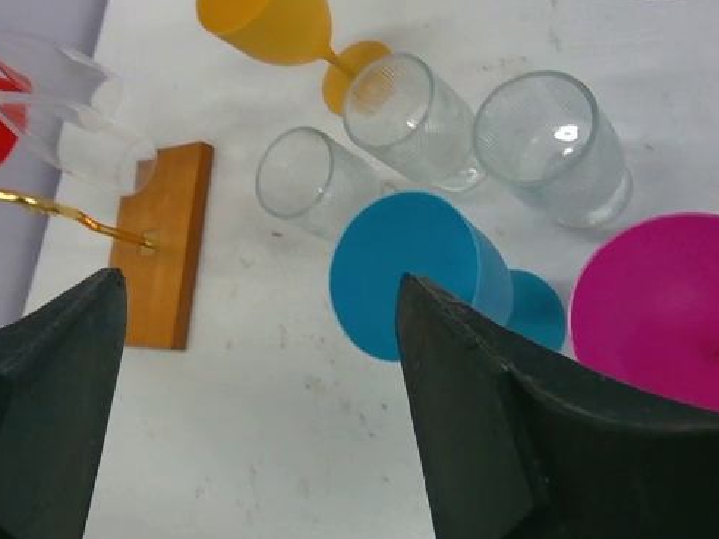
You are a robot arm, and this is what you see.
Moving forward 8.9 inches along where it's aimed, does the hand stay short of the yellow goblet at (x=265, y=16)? yes
